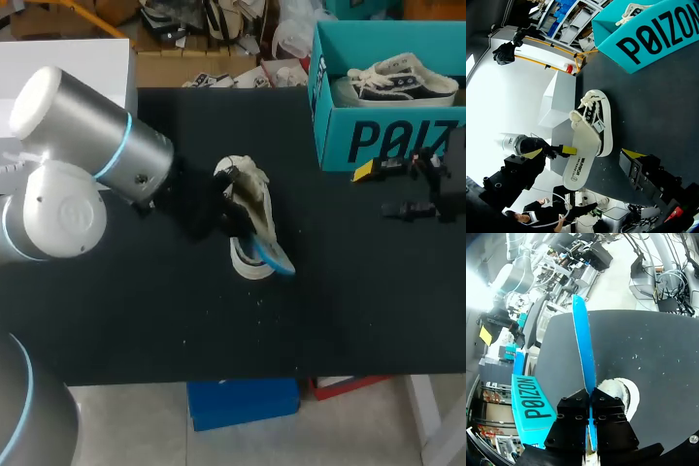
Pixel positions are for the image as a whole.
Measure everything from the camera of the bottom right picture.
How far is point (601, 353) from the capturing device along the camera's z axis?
24.7cm

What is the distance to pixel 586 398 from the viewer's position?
0.088 meters

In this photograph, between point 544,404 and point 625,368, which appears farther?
point 544,404

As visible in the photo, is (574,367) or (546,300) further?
(546,300)

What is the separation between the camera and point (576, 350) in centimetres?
32.2

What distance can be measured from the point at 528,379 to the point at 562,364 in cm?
32.0

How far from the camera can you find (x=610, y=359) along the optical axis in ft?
0.731

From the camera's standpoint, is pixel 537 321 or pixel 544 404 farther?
pixel 537 321

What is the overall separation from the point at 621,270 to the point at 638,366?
175.9 centimetres

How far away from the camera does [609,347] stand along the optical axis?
0.762ft

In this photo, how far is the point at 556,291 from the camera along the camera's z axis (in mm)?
2634

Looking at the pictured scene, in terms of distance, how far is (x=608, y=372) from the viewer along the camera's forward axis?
8.66 inches

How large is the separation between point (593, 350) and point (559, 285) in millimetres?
3102

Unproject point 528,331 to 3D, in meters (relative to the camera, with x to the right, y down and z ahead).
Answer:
(-0.708, -0.241, 1.206)

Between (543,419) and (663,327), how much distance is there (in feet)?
1.444

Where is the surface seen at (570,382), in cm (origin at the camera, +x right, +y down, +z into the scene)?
(-3.9, 10.5, 31.3)

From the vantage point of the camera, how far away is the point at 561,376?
357mm
